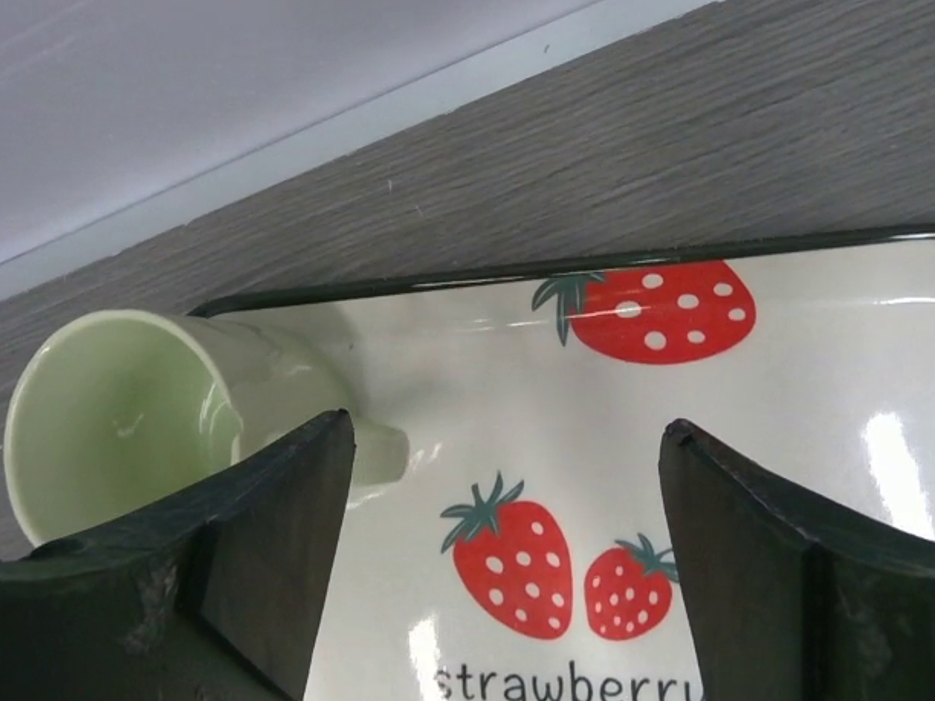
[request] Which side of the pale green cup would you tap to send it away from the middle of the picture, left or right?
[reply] right
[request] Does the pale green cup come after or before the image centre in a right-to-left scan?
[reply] after
